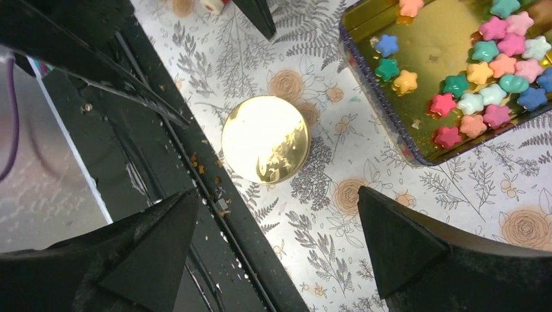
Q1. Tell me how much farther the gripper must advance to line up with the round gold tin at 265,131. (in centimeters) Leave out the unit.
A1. 10.5

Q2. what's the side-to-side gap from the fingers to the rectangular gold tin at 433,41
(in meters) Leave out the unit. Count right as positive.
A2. 0.168

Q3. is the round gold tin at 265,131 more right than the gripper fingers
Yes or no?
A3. no

